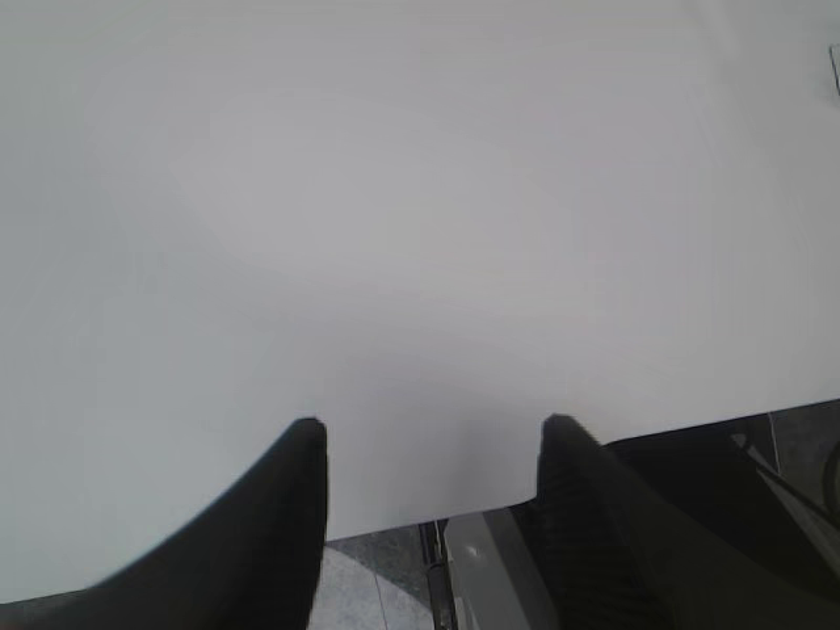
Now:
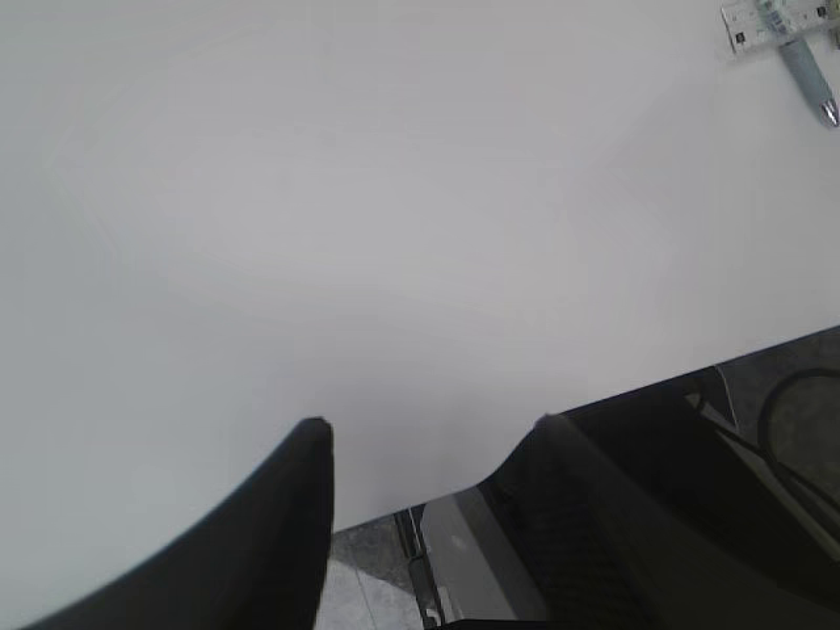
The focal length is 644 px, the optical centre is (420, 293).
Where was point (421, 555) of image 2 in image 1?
[442, 563]
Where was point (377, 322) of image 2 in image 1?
[435, 329]
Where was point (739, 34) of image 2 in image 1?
out of view
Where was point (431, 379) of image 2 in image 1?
[482, 392]
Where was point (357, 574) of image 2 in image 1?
[374, 572]
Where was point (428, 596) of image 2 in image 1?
[443, 605]
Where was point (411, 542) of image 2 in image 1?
[432, 548]
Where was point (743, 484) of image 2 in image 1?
[782, 535]
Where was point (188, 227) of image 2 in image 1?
[264, 218]
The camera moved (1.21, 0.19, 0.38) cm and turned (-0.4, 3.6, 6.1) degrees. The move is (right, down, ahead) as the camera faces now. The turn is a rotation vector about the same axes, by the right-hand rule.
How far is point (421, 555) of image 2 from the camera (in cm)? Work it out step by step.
In image 1: (442, 563)
Lens distortion: small
With the camera's turn undone = (442, 563) rotated by (0.4, -3.6, -6.1) degrees = (430, 556)
Shift in x = 430 − 421 = 9 px, too small to triangulate
Depth by eye ≈ 109.5 cm
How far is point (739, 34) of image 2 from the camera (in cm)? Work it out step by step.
In image 1: out of view, so can't triangulate
Depth by eye ≈ 37.1 cm
